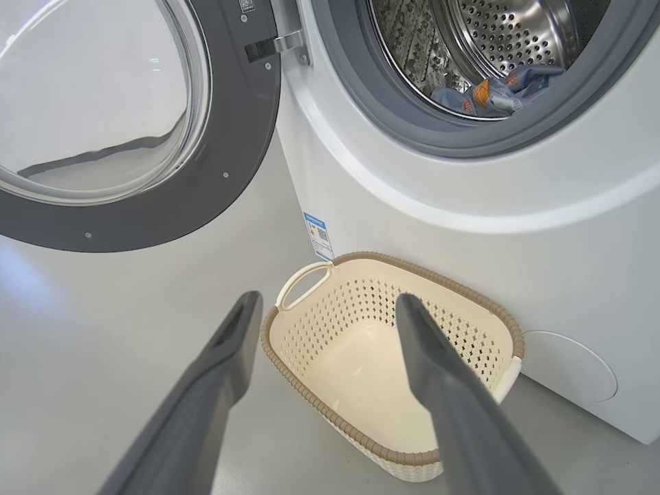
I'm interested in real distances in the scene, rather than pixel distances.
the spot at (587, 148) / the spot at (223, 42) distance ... 14.3 inches
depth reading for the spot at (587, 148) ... 9.8 inches
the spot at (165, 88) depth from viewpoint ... 14.1 inches
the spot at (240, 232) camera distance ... 33.5 inches
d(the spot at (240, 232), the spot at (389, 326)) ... 19.0 inches
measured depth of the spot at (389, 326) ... 20.7 inches
